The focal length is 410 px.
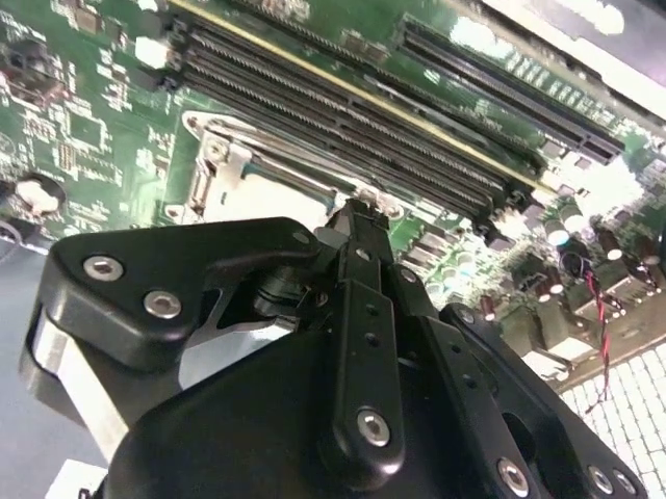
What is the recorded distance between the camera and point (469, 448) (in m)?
0.067

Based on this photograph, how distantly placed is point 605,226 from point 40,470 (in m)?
0.266

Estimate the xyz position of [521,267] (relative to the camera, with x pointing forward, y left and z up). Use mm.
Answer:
(199, -92, -10)

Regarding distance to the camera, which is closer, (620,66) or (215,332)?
(620,66)

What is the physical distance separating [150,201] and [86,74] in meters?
0.063

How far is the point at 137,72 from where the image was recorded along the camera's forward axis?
141 millimetres

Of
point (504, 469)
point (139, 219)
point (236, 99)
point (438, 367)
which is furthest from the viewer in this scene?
point (139, 219)

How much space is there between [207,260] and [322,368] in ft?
0.105

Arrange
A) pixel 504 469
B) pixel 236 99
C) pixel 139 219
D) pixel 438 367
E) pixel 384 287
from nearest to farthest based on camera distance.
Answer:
pixel 504 469 < pixel 438 367 < pixel 384 287 < pixel 236 99 < pixel 139 219

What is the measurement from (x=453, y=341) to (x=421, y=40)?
0.094 metres

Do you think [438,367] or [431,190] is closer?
[438,367]

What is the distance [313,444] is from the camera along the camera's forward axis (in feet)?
0.209

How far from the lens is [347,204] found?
0.155 m

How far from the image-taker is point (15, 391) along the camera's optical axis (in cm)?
18.8

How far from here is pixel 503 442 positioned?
0.071 meters

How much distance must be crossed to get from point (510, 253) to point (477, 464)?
150mm

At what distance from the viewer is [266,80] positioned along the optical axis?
0.502ft

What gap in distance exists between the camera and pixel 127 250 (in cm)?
7.6

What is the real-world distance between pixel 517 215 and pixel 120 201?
0.187 metres

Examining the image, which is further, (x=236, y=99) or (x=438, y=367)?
(x=236, y=99)

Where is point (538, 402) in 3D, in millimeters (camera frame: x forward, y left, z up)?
(93, -47, -35)

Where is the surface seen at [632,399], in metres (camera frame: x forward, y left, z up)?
(0.173, -0.127, -0.064)

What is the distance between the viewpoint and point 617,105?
14.3 centimetres
